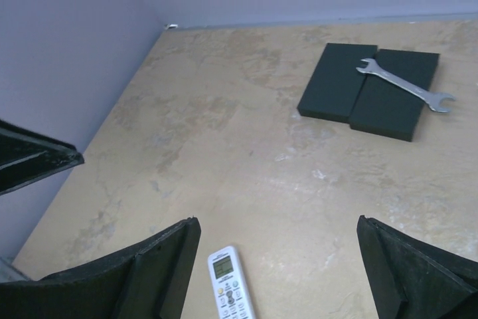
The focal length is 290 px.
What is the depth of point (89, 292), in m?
0.061
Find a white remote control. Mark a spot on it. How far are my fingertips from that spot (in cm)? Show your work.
Where the fingertips would meet: at (278, 214), depth: about 14.8 cm
White remote control: at (224, 267), depth: about 43.3 cm
Forward = object depth - fingertip depth = 43.3 - 14.8 = 28.5 cm
Right of the fingertips: about -8.5 cm
Down from the fingertips: about 13.0 cm
Distance = sqrt(forward^2 + right^2 + down^2) = sqrt(28.5^2 + (-8.5)^2 + 13.0^2) = 32.5 cm
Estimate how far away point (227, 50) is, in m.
0.706
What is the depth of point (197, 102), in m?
0.657
